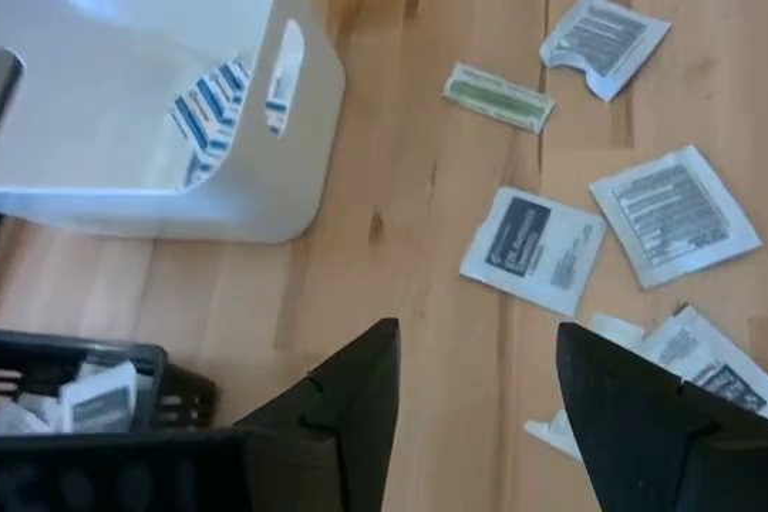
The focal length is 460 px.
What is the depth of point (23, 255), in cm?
29.8
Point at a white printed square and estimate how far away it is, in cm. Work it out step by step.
Pixel: (534, 249)
Endpoints: (481, 226), (590, 270)
Size in the image = √((590 − 481)² + (270 − 226)²) = 118 px
Actual size ≈ 5.5 cm
Distance = focal length × actual size / size in the image = 460 × 5.5 / 118 = 21.4 cm
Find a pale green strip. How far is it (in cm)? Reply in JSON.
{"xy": [499, 97], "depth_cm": 24.8}
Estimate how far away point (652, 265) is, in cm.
20.3
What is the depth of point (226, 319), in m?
0.25
